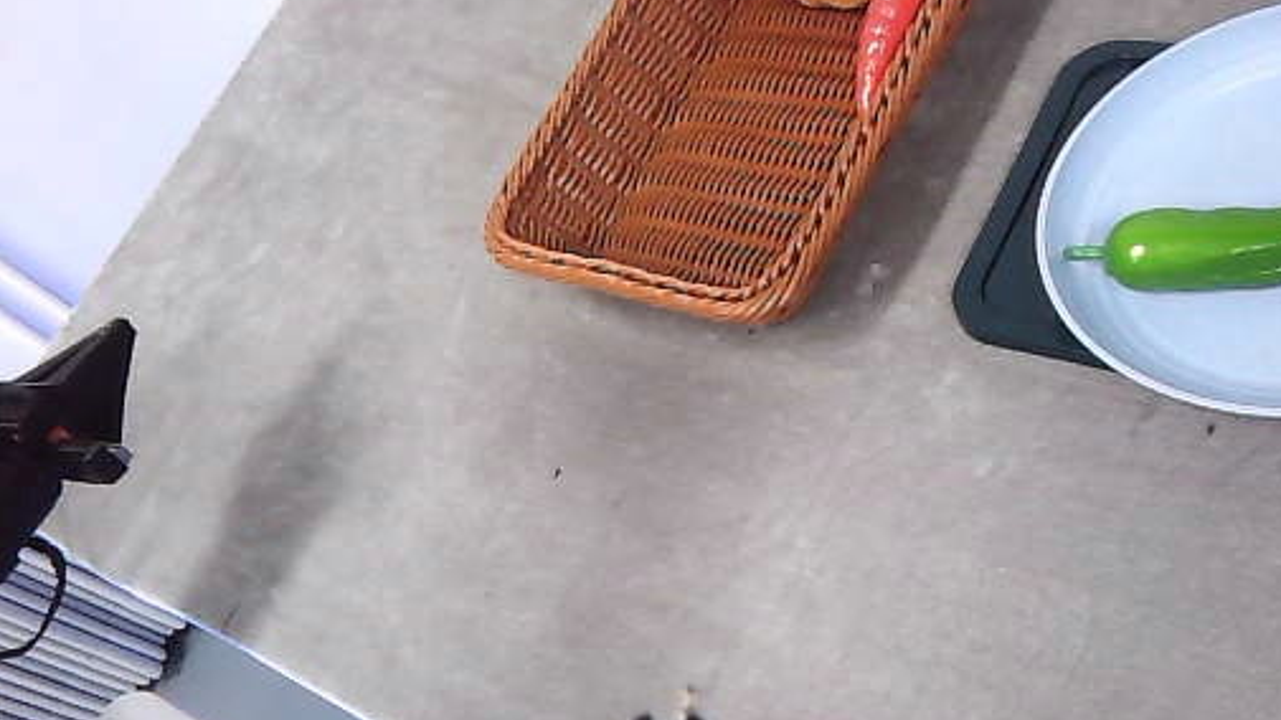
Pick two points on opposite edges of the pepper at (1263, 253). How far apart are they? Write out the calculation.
True size: about 2.9 cm
Edges: (1259, 208), (1267, 286)
Size in the image = sqrt((1267 - 1259)^2 + (286 - 208)^2) = 78 px
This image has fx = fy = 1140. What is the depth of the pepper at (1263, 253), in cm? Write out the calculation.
Depth = focal length * true size / size in the image = 1140 * 2.9 / 78 = 42.4 cm
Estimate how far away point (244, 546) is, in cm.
66.0
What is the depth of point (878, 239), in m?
0.549
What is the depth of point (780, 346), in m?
0.549
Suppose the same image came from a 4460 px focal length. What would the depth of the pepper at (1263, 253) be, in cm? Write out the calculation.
Depth = focal length * true size / size in the image = 4460 * 2.9 / 78 = 165.8 cm
